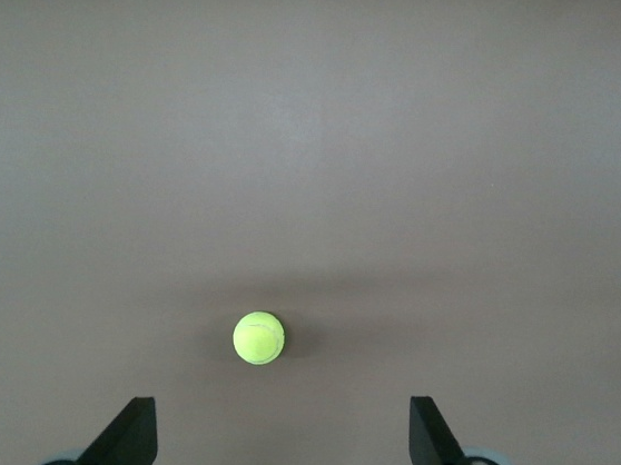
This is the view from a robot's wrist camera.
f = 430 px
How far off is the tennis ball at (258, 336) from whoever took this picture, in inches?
21
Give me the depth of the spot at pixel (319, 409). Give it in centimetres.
61
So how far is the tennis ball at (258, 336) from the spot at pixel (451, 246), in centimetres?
28
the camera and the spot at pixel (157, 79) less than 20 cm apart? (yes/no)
No.
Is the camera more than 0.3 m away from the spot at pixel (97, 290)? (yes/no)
Yes.
